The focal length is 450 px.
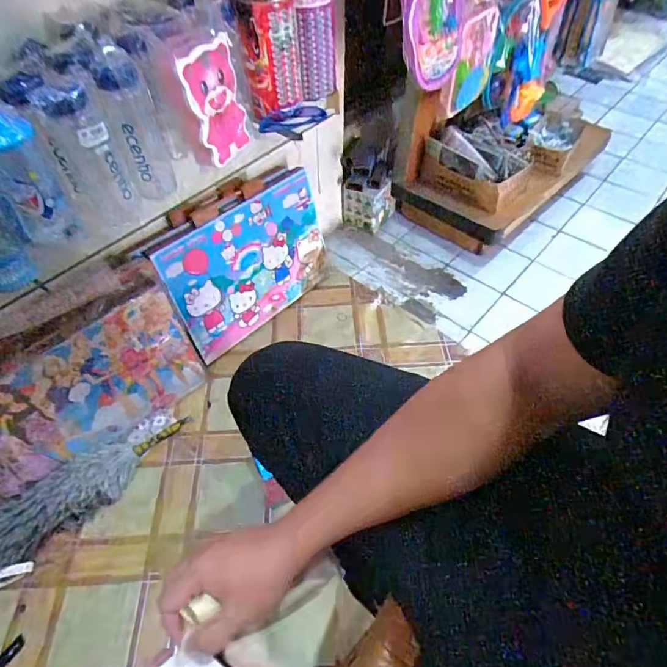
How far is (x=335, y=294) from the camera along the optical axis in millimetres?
1411

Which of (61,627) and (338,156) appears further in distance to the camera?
(338,156)

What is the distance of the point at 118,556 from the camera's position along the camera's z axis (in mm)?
930

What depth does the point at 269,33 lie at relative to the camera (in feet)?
2.549

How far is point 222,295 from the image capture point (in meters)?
1.173

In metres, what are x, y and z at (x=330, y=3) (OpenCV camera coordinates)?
(-0.006, -0.618, 0.840)

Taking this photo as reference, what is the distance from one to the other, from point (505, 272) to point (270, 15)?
1.017 metres

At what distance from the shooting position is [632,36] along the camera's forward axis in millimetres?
2182

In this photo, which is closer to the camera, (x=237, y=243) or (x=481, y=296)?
(x=237, y=243)

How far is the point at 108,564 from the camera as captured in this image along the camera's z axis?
0.924 metres

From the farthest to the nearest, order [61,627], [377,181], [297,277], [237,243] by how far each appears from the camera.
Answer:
[377,181] → [297,277] → [237,243] → [61,627]

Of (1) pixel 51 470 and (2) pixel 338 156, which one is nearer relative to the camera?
(1) pixel 51 470

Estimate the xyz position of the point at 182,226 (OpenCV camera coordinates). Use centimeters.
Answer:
(-35.9, -25.5, 106.9)

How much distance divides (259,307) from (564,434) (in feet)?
3.291

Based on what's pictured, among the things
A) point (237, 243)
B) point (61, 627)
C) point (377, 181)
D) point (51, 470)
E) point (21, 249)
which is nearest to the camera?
point (21, 249)

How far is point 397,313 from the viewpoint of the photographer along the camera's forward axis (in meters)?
1.336

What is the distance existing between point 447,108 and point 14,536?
4.710 ft

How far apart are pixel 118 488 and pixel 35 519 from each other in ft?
0.530

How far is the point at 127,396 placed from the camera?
41.24 inches

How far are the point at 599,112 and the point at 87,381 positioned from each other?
7.656 ft

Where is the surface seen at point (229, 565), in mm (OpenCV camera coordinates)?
(-88, 197, 381)

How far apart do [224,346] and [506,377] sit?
946mm

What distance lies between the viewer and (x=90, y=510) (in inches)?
37.89
